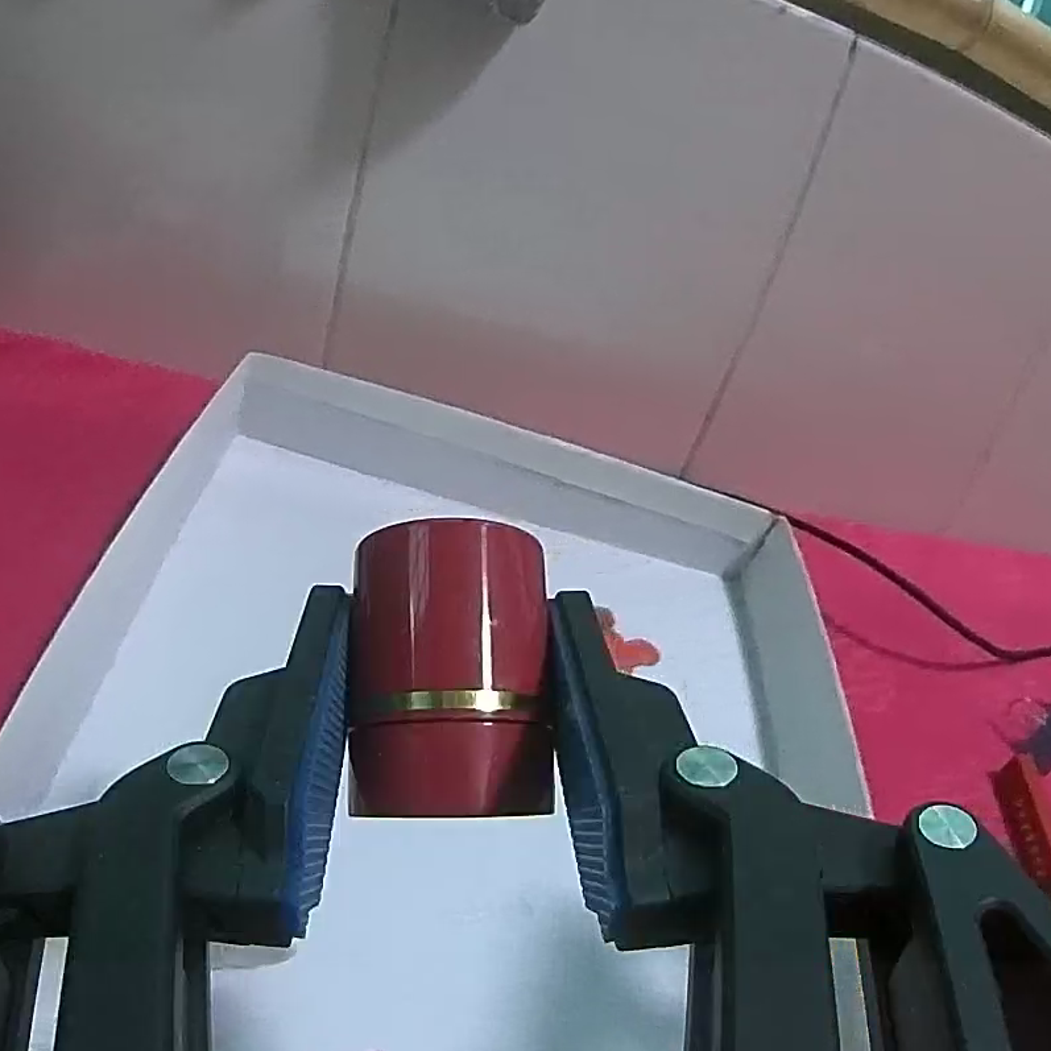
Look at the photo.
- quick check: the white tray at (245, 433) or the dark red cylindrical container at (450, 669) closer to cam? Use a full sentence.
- Of the white tray at (245, 433) and the dark red cylindrical container at (450, 669), the one in front from the camera's view is the dark red cylindrical container.
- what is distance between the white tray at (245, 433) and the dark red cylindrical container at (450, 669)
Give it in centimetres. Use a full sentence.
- The 3D distance between the white tray at (245, 433) and the dark red cylindrical container at (450, 669) comes to 26.8 centimetres.
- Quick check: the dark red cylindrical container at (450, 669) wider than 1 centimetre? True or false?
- true
